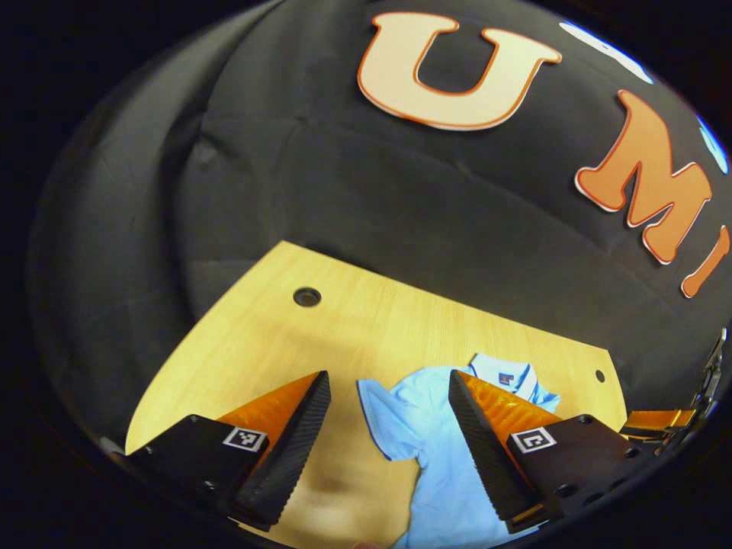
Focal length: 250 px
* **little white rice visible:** Nope.
* **loose sleeve visible:** Yep.
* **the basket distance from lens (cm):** Not found.
